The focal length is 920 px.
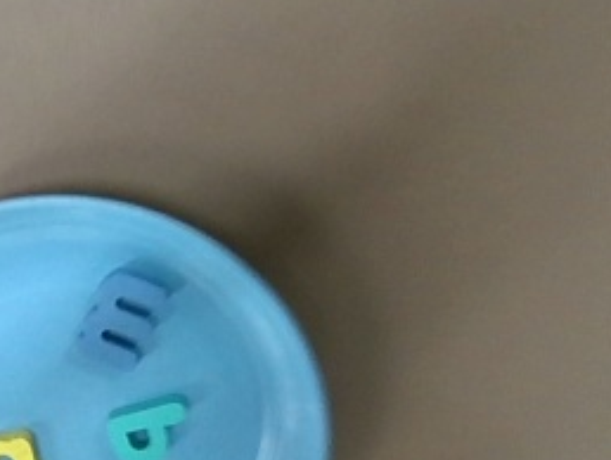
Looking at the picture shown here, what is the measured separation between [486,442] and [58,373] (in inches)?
7.02

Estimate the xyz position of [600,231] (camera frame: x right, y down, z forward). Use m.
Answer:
(0.112, 0.001, 0.370)

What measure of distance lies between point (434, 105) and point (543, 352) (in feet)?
0.366

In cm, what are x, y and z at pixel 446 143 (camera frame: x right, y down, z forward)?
(5.1, -3.2, 35.1)

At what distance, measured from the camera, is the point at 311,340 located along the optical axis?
0.364m

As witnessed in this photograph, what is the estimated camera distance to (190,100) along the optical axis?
33.2cm

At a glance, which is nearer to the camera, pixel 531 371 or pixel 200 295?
pixel 200 295

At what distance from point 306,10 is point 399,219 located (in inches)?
3.36

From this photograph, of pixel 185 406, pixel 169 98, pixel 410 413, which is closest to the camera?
pixel 169 98

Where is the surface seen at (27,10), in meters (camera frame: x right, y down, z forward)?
(-0.097, -0.077, 0.314)

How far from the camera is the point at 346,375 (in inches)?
14.58

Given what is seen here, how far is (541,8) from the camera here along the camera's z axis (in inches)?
13.50

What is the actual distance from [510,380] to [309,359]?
0.310ft

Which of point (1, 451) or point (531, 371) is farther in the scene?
point (531, 371)

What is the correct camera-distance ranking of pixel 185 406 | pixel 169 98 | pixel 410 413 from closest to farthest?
pixel 169 98, pixel 185 406, pixel 410 413

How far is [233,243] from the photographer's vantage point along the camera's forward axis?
348 mm

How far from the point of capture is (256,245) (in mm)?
350

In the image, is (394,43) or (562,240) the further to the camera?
(562,240)

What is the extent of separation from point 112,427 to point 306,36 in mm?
165

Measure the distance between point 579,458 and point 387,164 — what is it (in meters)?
0.154

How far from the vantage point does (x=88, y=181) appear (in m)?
0.334

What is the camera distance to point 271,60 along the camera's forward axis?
33.2 centimetres

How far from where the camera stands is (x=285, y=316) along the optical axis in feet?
1.083
